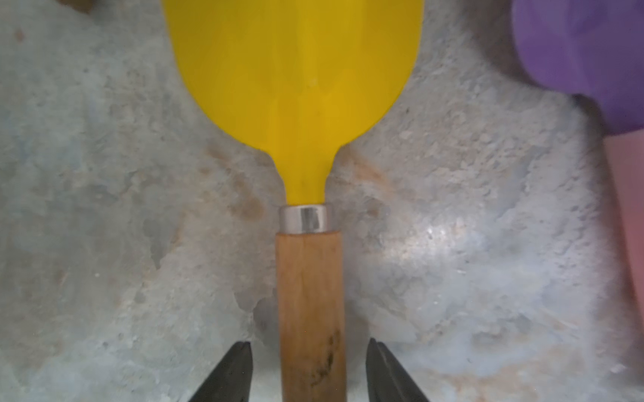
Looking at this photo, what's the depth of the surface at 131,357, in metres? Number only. 0.101
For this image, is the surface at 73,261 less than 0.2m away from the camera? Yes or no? yes
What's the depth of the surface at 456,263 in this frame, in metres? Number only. 0.094
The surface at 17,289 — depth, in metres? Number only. 0.096
